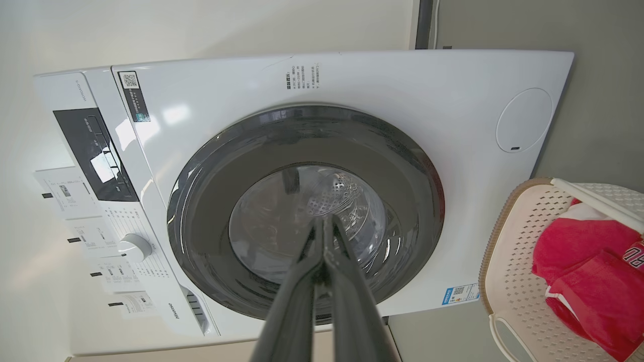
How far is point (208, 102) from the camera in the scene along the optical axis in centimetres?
36.8

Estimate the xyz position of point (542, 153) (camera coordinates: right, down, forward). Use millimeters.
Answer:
(464, -102, 505)

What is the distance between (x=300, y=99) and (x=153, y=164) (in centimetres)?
26.9

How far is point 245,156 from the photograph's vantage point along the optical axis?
1.214 ft

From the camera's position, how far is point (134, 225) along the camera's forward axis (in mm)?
483

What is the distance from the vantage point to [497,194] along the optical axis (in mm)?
531

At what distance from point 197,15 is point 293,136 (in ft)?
2.177

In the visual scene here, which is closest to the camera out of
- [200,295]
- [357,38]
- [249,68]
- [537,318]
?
[249,68]

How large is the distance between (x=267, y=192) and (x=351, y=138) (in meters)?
0.188

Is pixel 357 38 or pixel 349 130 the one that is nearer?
pixel 349 130

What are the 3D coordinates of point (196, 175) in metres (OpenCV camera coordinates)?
(-0.187, -0.040, 0.372)

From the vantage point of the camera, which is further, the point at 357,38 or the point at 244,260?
the point at 357,38

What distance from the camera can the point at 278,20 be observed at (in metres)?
0.763

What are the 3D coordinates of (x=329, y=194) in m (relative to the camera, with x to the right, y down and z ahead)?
(0.016, -0.014, 0.495)

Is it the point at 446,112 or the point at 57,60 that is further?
the point at 57,60

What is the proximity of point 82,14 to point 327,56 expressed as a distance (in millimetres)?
820

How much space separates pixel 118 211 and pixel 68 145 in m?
0.137

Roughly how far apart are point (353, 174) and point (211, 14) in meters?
0.708

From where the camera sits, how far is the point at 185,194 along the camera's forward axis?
0.384 metres

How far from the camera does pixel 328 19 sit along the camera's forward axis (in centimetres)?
78.5

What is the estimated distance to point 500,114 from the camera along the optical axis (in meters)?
0.444

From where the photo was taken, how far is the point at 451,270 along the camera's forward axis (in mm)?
633

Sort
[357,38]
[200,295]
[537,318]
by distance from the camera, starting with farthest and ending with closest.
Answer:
[357,38], [200,295], [537,318]
